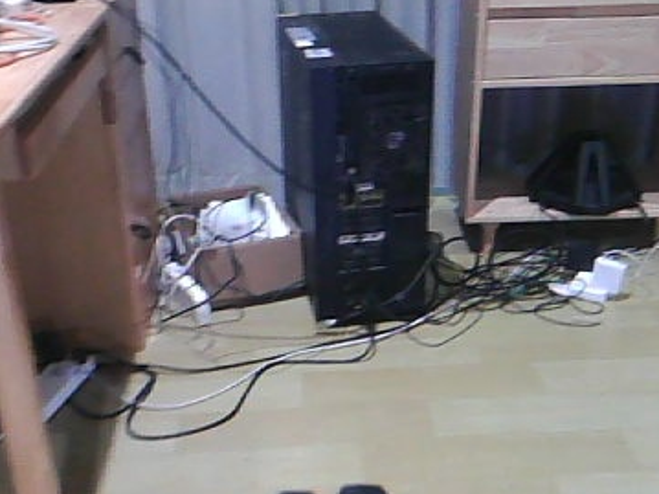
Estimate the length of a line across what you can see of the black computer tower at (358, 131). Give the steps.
True size ≈ 71.7 cm
Opposite edges: (353, 14), (368, 320)
Apparent size = √((368 − 353)² + (320 − 14)²) = 306 px
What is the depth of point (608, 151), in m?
2.263
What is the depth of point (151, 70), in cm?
227.5
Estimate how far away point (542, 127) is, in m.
2.517
